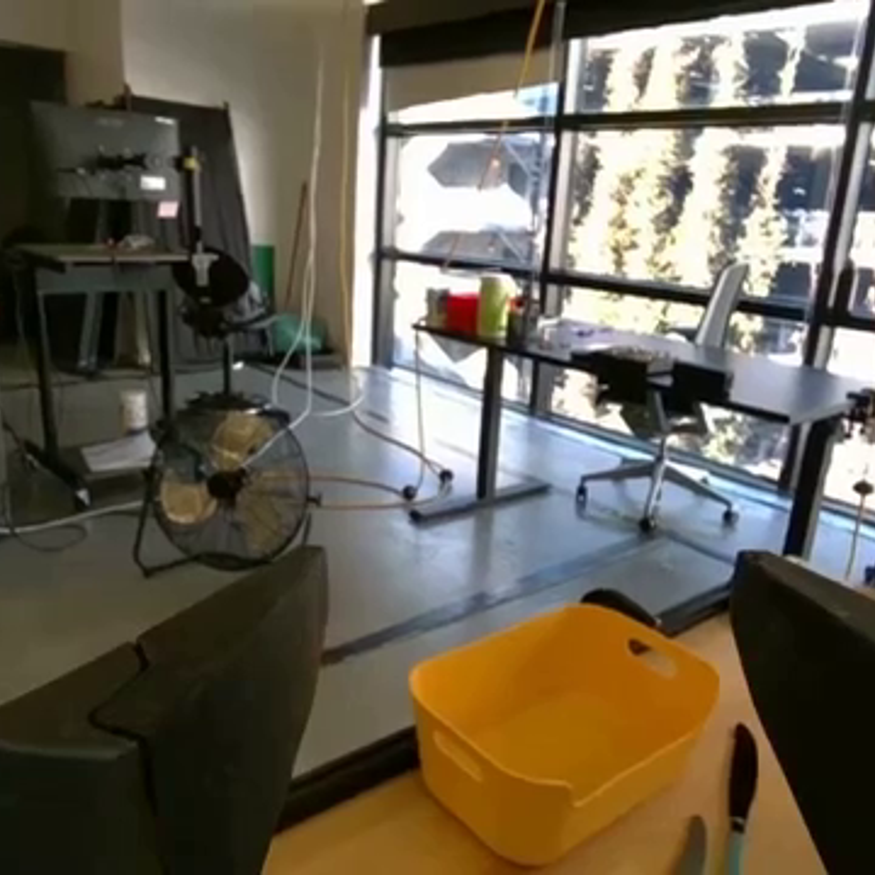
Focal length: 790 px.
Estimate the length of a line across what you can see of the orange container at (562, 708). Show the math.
Actual size ≈ 15.4 cm
Opposite edges: (506, 633), (626, 810)
Size in pixels = sqrt((626 - 506)^2 + (810 - 633)^2) = 214 px
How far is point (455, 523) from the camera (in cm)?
309.5
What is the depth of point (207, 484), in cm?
248.7
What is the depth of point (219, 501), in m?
2.491
